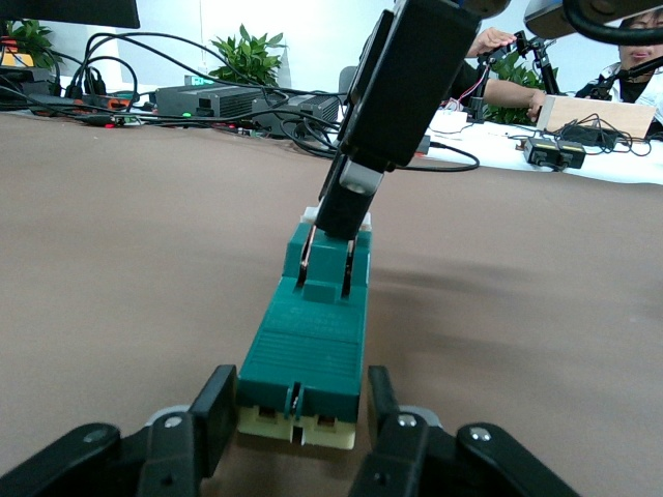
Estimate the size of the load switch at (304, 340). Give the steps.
Real span: about 9.8 cm
Opposite edges: (292, 442), (318, 230)
Apparent span = sqrt((318 - 292)^2 + (442 - 230)^2) = 214 px
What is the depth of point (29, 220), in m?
0.305
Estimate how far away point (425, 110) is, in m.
0.158
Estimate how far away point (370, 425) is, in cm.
14.8
